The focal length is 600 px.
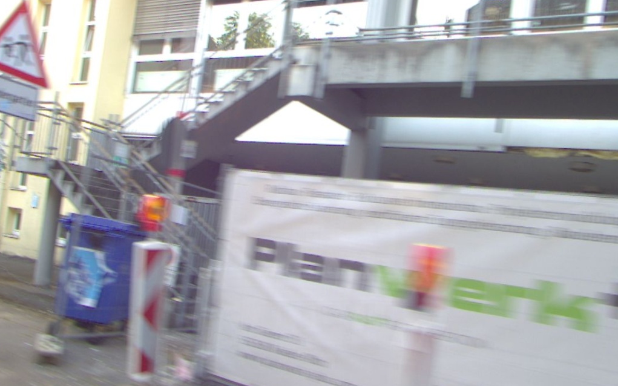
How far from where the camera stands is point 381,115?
10.9m

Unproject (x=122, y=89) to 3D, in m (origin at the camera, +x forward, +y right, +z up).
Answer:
(15.61, -4.88, 2.59)

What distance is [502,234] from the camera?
3.97 meters

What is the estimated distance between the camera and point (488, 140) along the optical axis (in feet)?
36.2

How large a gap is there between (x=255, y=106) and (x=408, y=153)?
12.4 ft

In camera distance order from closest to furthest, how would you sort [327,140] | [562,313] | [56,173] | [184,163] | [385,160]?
[562,313] → [184,163] → [56,173] → [327,140] → [385,160]

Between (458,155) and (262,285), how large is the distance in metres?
8.28

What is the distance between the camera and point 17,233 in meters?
16.1

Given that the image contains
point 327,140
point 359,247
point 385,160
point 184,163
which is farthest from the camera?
point 385,160

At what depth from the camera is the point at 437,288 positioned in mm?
2758

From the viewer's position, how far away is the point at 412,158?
1332 cm

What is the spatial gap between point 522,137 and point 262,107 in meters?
4.58

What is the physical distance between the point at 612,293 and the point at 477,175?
1101cm

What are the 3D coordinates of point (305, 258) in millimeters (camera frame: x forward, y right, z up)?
(4666, -27, -499)

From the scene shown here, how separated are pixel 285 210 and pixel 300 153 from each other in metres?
10.1

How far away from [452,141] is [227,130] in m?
4.17

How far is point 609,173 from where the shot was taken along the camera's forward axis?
11.9 metres

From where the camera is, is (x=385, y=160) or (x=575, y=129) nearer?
(x=575, y=129)

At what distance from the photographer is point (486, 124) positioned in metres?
11.1

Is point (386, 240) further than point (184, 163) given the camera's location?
No

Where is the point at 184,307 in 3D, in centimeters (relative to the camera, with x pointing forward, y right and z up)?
(842, -179, -159)

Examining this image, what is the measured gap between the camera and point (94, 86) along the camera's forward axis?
14.9 meters

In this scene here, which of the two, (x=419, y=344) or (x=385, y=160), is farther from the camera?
(x=385, y=160)
